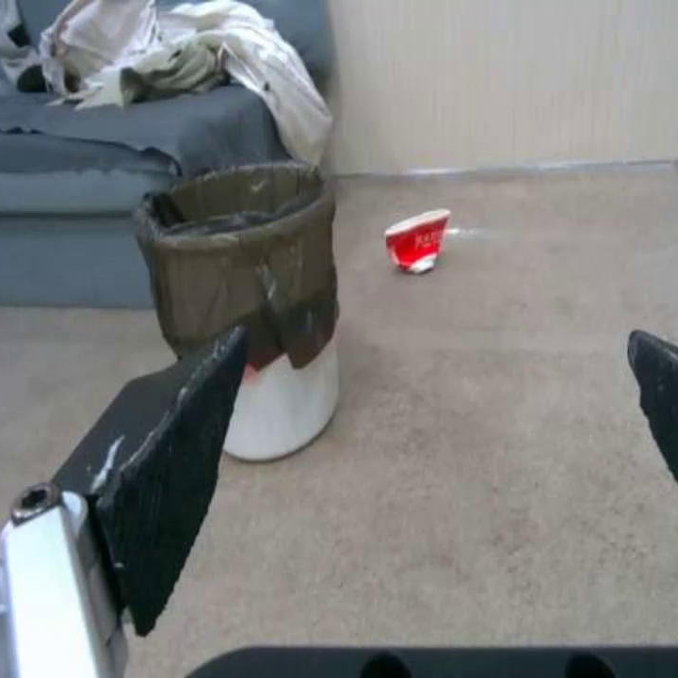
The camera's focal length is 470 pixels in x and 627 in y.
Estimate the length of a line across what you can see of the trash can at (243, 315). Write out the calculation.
Real size ≈ 21.5 cm
Edge pixels: (164, 336), (337, 292)
Apparent size = √((337 − 164)² + (336 − 292)²) = 179 px
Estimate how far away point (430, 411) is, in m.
0.669
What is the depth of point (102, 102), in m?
1.096
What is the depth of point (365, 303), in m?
0.926
